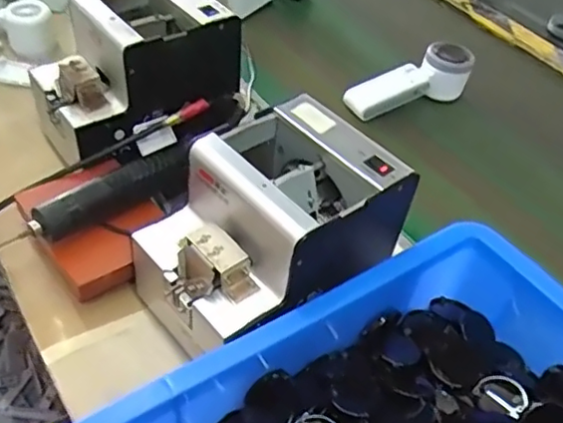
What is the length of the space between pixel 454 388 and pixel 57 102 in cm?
43.8

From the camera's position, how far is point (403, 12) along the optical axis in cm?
95.4

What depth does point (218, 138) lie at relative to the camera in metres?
0.47

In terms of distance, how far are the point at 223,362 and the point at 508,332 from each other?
0.25 m

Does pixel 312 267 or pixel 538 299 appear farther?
pixel 538 299

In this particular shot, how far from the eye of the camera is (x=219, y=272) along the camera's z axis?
1.446 feet

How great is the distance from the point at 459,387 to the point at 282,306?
0.15 metres

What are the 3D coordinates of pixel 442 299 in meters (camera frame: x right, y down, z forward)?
(0.141, 0.078, 0.548)

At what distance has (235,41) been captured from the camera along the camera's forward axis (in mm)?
608

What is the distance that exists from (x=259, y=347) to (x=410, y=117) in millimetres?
446

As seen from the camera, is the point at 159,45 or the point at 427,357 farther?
the point at 159,45

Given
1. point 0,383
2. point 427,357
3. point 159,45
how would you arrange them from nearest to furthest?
point 427,357
point 159,45
point 0,383

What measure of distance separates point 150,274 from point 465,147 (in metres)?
0.41

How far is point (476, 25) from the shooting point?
3.099 feet

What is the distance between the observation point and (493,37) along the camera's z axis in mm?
926

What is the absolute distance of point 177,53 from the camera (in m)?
0.58

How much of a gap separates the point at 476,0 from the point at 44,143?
0.70m

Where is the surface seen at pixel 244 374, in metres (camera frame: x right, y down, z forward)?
(-0.026, 0.113, 0.424)

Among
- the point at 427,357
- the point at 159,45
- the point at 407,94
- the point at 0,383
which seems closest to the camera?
the point at 427,357

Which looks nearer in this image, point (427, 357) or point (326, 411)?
point (326, 411)

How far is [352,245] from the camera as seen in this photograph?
46.2 centimetres

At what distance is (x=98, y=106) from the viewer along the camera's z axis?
0.58 metres

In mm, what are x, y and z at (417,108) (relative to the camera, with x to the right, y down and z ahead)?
(166, -127, 782)
